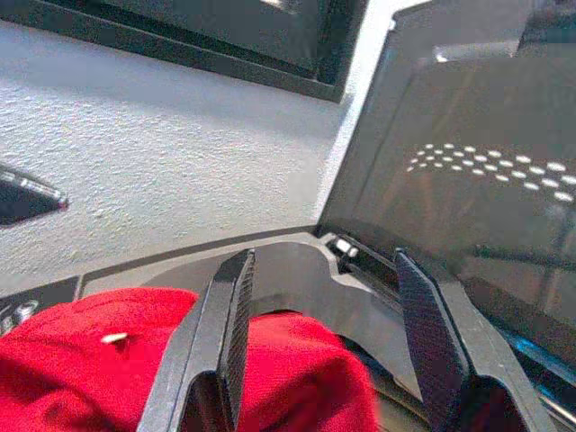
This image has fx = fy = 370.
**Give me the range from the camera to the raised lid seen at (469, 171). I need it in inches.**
The raised lid seen at (469, 171) sits about 12.9 inches away.

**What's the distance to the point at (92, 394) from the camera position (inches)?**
It's roughly 4.5 inches from the lens.

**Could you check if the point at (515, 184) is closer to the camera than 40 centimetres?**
Yes

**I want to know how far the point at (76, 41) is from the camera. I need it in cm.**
The depth is 37.3 centimetres.

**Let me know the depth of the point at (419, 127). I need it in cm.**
Somewhere near 36.6 centimetres.

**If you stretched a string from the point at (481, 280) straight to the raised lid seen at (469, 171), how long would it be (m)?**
Just about 0.098 metres.

